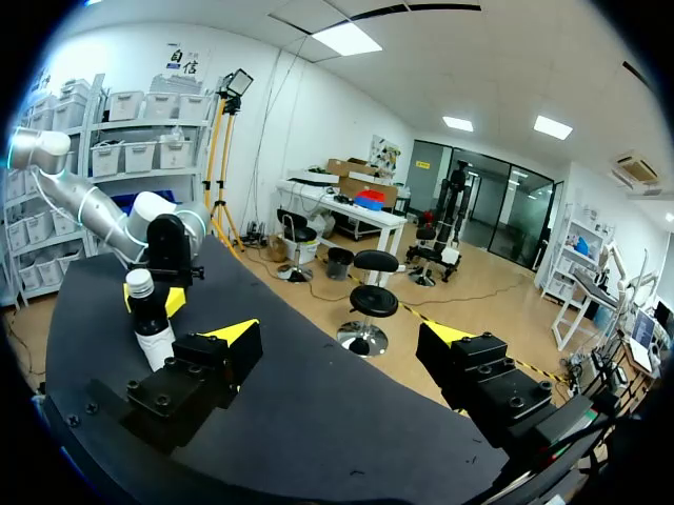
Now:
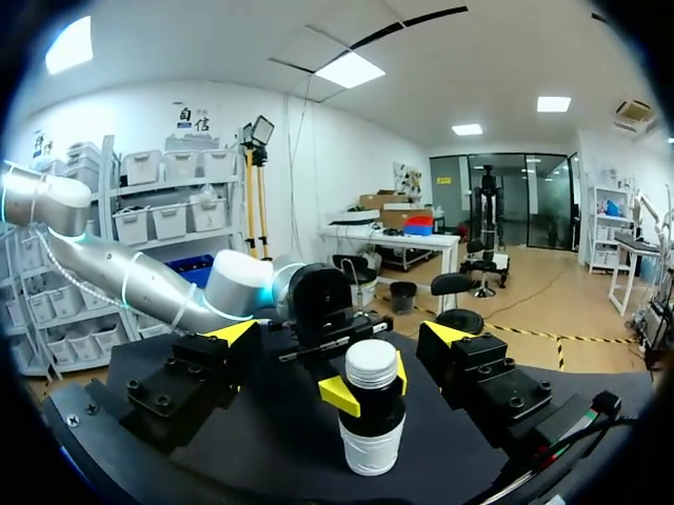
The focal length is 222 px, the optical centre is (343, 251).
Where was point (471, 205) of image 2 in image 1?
[439, 195]
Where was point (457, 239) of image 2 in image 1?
[403, 221]
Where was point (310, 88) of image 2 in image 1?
[303, 48]
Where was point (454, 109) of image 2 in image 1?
[448, 101]
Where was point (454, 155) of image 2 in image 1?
[440, 144]
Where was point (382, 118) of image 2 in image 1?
[373, 90]
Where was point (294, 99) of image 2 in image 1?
[286, 55]
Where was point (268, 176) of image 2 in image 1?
[238, 124]
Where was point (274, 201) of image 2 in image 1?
[241, 148]
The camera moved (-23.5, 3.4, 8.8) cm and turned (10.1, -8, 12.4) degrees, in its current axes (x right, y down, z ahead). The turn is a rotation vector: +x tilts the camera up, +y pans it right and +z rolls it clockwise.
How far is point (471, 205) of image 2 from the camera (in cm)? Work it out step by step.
Match in image 1: (439, 195)
Lens distortion: too large to triangulate
Depth ≈ 423.5 cm
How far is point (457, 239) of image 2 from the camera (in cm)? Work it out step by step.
Match in image 1: (403, 221)
Lens distortion: too large to triangulate
Depth ≈ 170.6 cm
